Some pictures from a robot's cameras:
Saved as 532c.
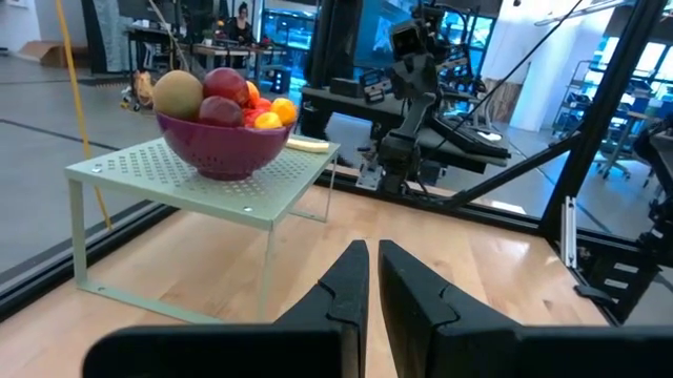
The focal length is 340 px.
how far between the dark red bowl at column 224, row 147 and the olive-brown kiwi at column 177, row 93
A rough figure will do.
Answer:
Approximately 71 millimeters.
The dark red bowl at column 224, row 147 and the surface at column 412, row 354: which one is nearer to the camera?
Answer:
The nearer one is the surface at column 412, row 354.
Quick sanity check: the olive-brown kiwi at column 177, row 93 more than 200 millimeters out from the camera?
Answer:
Yes.
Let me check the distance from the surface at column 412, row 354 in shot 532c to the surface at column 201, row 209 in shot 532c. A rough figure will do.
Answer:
Close to 294 millimeters.
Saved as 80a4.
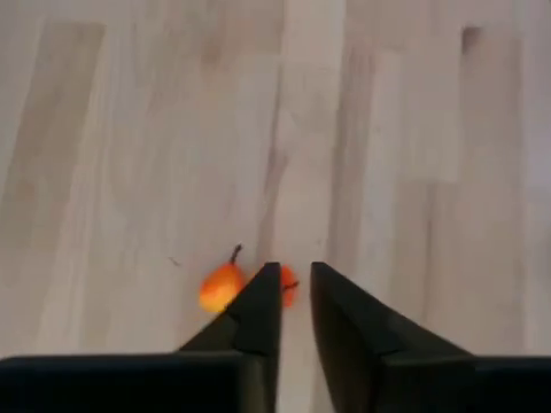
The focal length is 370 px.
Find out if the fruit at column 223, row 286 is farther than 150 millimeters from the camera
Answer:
Yes.
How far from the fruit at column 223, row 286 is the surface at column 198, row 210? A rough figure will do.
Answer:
Somewhere around 61 millimeters.
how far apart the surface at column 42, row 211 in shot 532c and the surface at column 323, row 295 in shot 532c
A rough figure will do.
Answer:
About 2599 millimeters, straight-line.
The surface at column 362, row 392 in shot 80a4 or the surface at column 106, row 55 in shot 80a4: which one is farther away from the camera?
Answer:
The surface at column 106, row 55 in shot 80a4 is farther.
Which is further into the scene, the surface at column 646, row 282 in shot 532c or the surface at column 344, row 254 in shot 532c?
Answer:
The surface at column 646, row 282 in shot 532c is farther.
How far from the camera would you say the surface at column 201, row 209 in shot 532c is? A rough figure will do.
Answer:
The surface at column 201, row 209 in shot 532c sits about 326 millimeters away.
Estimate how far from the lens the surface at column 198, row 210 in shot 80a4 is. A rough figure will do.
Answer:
263 millimeters.
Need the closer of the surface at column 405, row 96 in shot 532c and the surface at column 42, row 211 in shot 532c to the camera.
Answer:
The closer one is the surface at column 405, row 96 in shot 532c.
